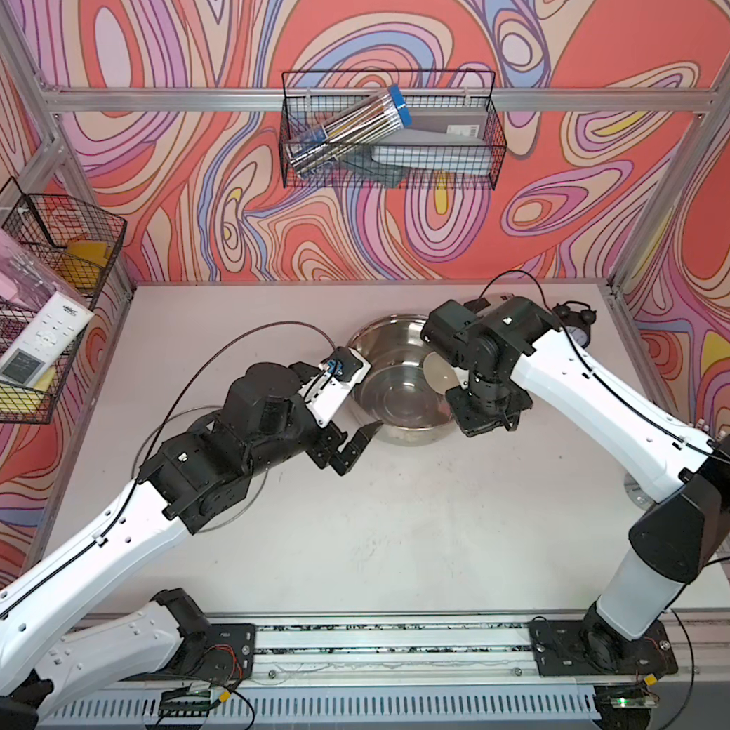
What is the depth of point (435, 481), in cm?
91.7
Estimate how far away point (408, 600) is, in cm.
79.6
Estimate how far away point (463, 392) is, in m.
0.705
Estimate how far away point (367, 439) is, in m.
0.600
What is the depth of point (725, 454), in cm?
45.1
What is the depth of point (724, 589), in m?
0.809
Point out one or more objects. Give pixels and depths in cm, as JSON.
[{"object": "aluminium base rail", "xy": [694, 669], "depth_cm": 70.5}]
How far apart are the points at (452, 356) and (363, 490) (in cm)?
38.4
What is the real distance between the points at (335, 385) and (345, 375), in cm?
1.7
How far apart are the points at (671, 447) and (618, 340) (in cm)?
73.5
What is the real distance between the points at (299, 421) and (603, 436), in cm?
31.5
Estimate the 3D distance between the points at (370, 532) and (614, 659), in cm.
37.4
